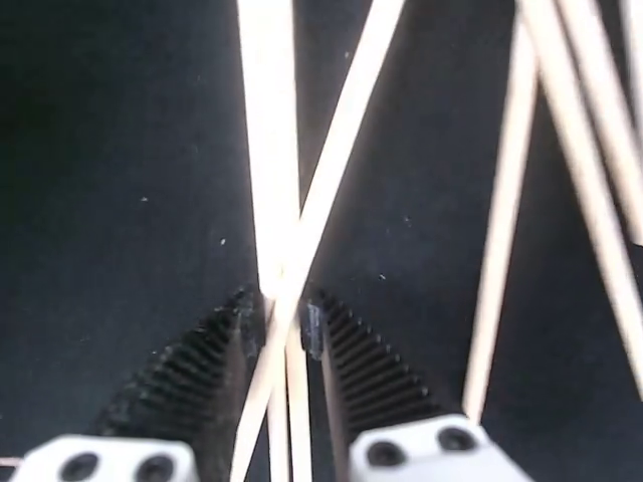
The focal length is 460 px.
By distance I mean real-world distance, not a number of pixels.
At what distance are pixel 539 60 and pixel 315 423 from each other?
0.423ft

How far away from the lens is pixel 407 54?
0.108 meters

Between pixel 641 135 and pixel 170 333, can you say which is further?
pixel 170 333

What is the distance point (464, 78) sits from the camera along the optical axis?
0.110 metres

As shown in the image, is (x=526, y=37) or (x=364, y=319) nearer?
(x=526, y=37)

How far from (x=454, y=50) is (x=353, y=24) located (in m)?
0.025

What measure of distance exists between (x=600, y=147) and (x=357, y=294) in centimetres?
7.6

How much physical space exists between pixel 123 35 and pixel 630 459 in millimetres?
219

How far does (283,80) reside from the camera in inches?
4.33

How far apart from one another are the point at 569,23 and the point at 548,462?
0.494 feet

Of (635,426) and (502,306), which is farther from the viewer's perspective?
(635,426)

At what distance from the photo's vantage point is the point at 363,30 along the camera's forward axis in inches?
4.15

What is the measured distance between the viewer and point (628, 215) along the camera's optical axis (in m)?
0.126

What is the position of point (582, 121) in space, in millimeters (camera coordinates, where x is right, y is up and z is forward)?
(67, 28, 115)

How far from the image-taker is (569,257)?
0.432ft

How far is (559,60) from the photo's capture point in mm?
108

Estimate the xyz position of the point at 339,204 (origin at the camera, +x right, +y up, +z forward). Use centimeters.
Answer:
(0.6, 0.8, 12.4)

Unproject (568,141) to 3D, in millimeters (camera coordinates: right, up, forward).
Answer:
(64, 24, 117)

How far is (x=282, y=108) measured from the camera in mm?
113

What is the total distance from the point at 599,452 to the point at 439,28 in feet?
0.531

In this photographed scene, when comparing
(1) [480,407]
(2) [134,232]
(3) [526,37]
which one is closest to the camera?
(3) [526,37]

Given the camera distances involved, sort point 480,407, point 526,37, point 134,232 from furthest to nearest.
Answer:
point 480,407, point 134,232, point 526,37

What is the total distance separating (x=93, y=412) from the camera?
0.159 meters
